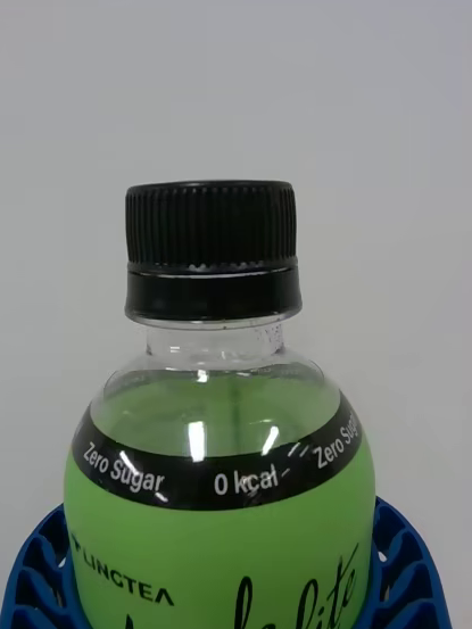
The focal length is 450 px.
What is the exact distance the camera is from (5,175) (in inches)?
7.85

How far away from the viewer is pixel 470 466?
0.208 metres

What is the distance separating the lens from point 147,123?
192 millimetres

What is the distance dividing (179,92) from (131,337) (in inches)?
4.27

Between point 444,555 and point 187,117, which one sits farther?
point 444,555

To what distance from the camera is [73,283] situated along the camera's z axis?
0.674 feet

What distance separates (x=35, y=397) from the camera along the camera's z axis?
216 mm

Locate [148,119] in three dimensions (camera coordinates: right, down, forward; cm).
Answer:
(-3.7, -8.3, 19.2)

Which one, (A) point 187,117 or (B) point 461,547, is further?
(B) point 461,547

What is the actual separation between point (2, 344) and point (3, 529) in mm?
104

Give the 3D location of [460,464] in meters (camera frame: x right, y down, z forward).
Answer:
(0.105, 0.071, 0.208)

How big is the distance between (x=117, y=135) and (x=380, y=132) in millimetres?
111

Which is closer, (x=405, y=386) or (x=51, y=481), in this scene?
(x=405, y=386)

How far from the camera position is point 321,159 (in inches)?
7.51

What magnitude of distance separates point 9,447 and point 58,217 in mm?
119

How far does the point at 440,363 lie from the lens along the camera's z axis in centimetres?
20.0

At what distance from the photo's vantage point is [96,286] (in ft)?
0.672

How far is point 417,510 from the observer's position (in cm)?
21.2

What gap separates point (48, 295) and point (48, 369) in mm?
36

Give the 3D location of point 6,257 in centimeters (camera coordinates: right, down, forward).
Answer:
(-10.7, -2.7, 20.5)

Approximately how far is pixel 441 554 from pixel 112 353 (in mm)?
189
